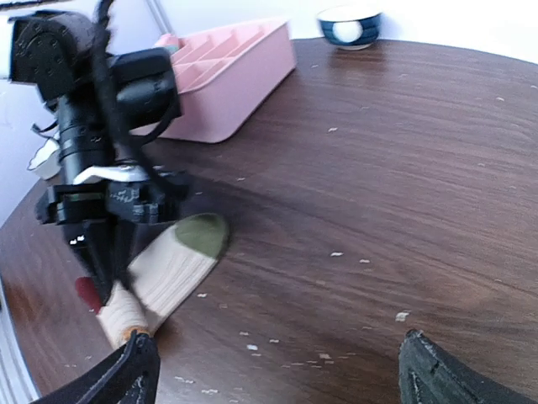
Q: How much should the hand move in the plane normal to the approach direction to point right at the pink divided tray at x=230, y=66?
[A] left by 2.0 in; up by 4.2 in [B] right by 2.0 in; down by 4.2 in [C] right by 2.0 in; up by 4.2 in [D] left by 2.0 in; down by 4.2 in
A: [A]
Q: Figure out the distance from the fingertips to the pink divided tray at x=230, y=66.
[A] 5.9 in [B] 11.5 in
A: [B]
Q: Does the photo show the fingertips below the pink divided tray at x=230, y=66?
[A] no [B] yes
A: [B]
